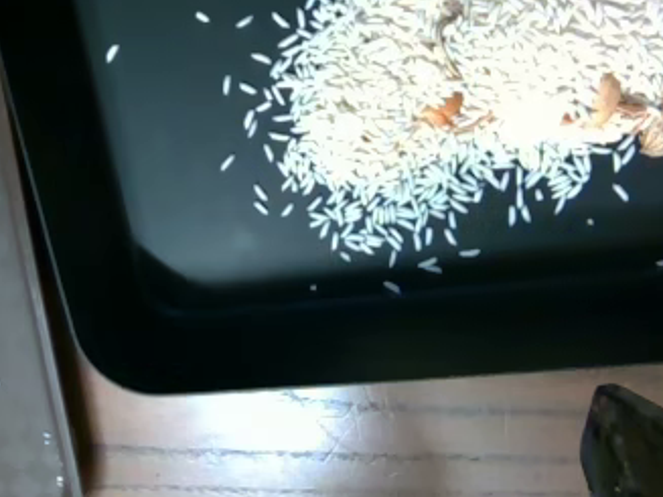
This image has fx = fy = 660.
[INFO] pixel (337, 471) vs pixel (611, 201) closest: Pixel (611, 201).
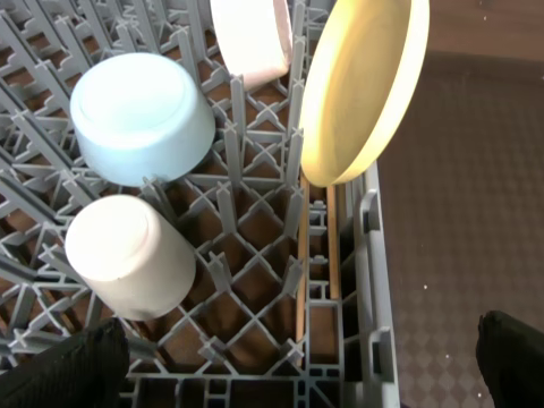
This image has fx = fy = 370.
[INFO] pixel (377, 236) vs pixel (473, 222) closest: Pixel (377, 236).
